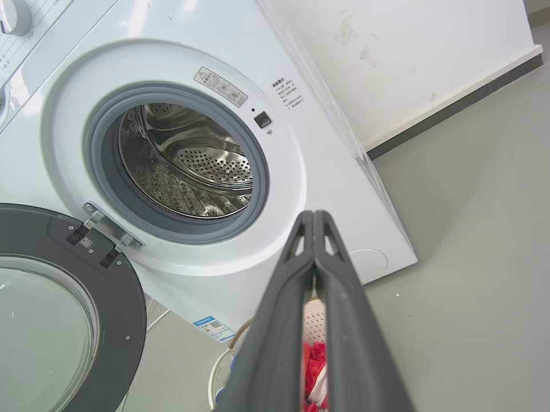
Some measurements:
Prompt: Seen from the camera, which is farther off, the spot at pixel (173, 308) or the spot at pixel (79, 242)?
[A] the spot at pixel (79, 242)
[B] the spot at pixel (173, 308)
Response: B

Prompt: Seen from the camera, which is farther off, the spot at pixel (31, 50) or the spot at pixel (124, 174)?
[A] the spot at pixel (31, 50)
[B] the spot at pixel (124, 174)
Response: B

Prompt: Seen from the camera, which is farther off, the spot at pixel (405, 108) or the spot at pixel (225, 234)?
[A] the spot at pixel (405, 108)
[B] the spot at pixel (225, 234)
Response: A

